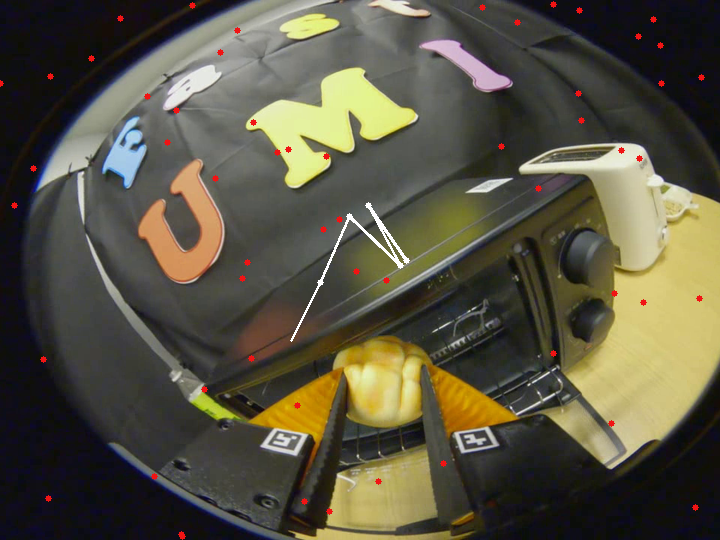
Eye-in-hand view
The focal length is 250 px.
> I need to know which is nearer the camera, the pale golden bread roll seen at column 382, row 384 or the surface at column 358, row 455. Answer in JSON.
{"estimate": "pale golden bread roll seen at column 382, row 384"}
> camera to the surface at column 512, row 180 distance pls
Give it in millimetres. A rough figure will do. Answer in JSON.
{"estimate_mm": 157}
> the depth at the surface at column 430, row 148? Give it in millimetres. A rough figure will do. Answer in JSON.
{"estimate_mm": 448}
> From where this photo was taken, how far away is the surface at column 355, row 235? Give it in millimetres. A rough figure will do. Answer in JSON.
{"estimate_mm": 490}
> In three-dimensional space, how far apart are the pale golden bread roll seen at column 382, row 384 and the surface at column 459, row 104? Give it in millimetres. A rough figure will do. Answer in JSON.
{"estimate_mm": 638}
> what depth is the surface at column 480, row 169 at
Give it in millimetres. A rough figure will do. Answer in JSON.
{"estimate_mm": 448}
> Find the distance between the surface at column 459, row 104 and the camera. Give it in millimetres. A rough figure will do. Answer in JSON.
{"estimate_mm": 415}
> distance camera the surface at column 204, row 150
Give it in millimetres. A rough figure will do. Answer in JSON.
{"estimate_mm": 483}
